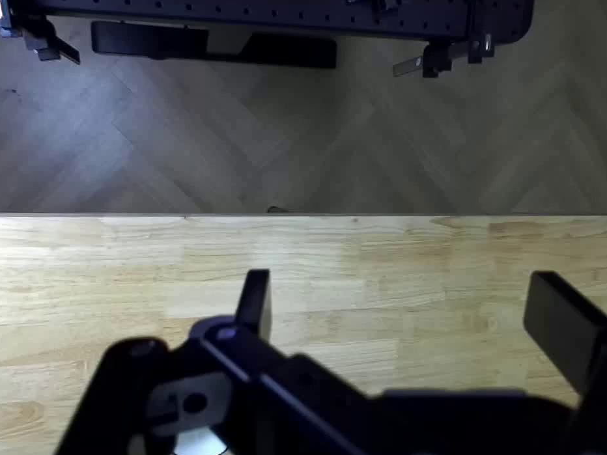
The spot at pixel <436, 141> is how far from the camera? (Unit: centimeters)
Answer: 149.1 centimeters
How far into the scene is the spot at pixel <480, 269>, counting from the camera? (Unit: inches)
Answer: 28.9 inches
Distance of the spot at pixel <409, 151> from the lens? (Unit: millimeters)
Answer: 1475 millimeters
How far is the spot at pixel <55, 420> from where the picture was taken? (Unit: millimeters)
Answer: 633 millimeters
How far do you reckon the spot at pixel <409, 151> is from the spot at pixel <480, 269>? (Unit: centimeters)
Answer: 80.0 centimeters
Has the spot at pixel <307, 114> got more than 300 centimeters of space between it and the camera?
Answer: no
